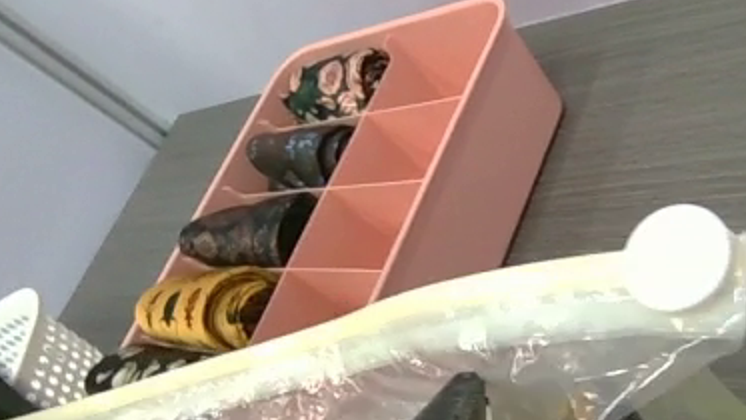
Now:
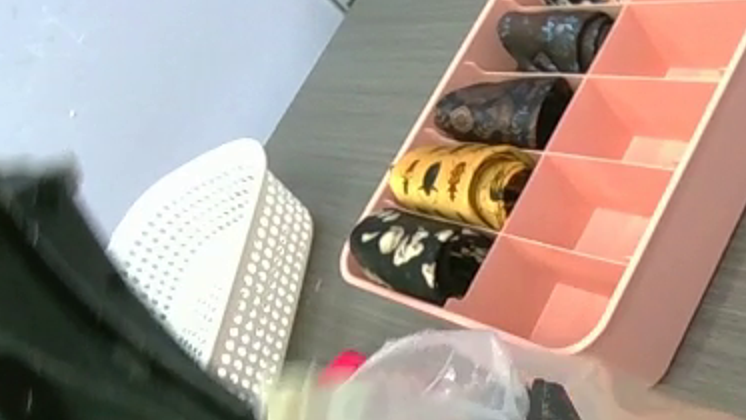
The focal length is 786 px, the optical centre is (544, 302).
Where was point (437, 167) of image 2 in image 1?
[176, 296]
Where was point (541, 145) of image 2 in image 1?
[283, 261]
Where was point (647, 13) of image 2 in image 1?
[383, 121]
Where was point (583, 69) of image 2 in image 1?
[326, 181]
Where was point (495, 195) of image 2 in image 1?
[231, 317]
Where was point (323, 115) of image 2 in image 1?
[127, 254]
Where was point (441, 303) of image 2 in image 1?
out of view
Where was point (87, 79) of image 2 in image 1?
out of view
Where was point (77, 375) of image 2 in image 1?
out of view
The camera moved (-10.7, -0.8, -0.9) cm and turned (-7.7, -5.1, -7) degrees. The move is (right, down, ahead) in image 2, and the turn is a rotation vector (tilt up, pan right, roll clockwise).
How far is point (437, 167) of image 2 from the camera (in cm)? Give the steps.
Same point in image 1: (176, 296)
Lens distortion: small
Without the rotation = (176, 296) rotated by (7.7, 5.1, 7) degrees = (263, 152)
Shift in x = 263 − 437 = -174 px
Pixels from centre = 263 − 544 = -281 px
Depth = (focal length × move right − pixels from centre × move ahead) ÷ shift = (786 × (-10.7) − (-281) × (-0.9)) ÷ (-174) = (-8410.2 − 252.9) ÷ (-174) = -8663.1 ÷ (-174) = 49.8 cm
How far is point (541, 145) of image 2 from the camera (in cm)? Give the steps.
Same point in image 1: (283, 261)
Lens distortion: small
Without the rotation = (283, 261) rotated by (7.7, 5.1, 7) degrees = (368, 129)
Shift in x = 368 − 541 = -173 px
Pixels from centre = 368 − 544 = -176 px
Depth = (focal length × move right − pixels from centre × move ahead) ÷ shift = (786 × (-10.7) − (-176) × (-0.9)) ÷ (-173) = (-8410.2 − 158.4) ÷ (-173) = -8568.6 ÷ (-173) = 49.5 cm
